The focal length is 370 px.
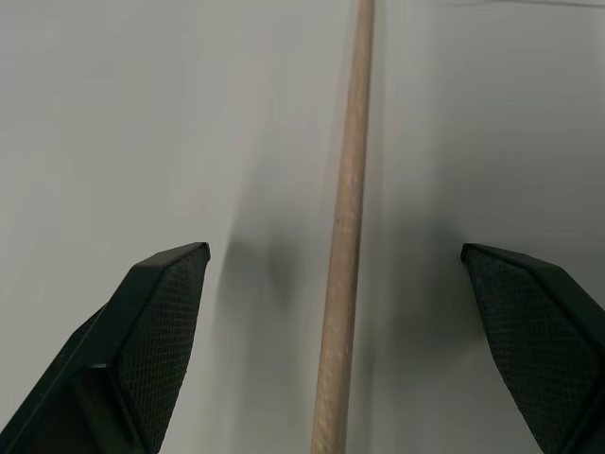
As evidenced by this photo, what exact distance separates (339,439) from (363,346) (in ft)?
0.073

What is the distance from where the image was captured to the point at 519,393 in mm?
75

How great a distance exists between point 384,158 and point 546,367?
7.1 centimetres

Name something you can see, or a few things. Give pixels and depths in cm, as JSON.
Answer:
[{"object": "stick", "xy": [345, 228], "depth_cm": 10.3}]

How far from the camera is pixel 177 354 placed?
75 mm

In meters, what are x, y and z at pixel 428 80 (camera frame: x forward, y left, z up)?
(0.124, -0.042, 0.049)

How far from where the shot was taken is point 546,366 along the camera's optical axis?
6.6cm

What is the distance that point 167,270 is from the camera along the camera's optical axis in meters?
0.073

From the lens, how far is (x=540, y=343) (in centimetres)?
6.8

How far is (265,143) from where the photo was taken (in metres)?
0.125

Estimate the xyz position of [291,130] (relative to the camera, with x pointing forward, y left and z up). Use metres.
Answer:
(0.125, 0.003, 0.033)

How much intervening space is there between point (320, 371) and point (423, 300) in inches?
1.29

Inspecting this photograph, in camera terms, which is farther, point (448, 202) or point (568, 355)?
point (448, 202)

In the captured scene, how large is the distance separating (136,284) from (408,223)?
0.241 ft

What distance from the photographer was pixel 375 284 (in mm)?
102

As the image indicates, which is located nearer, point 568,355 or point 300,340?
point 568,355

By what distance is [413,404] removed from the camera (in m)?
0.089

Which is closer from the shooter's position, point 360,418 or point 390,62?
point 360,418
